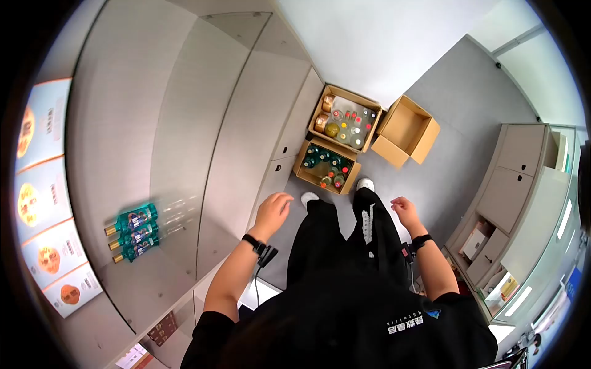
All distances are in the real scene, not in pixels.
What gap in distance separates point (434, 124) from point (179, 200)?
154.5 cm

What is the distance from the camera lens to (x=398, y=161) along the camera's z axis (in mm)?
1150

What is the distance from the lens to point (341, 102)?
1221 mm

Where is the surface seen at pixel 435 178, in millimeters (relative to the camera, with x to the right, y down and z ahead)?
(993, -70, 1197)

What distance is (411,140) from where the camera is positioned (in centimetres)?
116.7

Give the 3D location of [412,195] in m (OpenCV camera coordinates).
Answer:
(0.784, 0.055, 1.230)

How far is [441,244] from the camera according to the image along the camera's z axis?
1.377 metres

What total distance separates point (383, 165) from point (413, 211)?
767 mm

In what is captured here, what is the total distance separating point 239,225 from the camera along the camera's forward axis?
0.948 meters

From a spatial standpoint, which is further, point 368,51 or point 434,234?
point 434,234

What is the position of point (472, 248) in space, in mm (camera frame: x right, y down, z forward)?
(1408, 506, 1059)

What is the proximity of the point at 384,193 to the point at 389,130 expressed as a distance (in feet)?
1.556

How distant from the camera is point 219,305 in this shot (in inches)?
13.02

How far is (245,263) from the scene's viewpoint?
432 millimetres

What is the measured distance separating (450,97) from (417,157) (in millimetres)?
749

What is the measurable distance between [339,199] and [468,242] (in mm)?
1288

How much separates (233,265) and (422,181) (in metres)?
1.320

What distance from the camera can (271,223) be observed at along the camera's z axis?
20.04 inches

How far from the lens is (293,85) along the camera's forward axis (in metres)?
0.714
